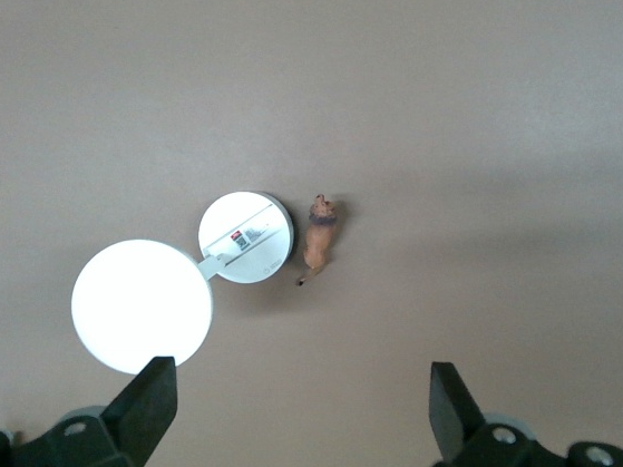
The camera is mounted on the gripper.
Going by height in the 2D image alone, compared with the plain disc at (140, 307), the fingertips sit lower.
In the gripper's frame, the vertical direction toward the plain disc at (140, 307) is down.
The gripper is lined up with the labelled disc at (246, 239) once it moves 99 millimetres left and 7 millimetres up.
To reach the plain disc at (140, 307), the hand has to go left.
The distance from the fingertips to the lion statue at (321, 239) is 360 millimetres.
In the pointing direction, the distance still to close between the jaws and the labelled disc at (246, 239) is 395 millimetres.
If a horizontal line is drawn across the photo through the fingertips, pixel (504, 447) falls below it.
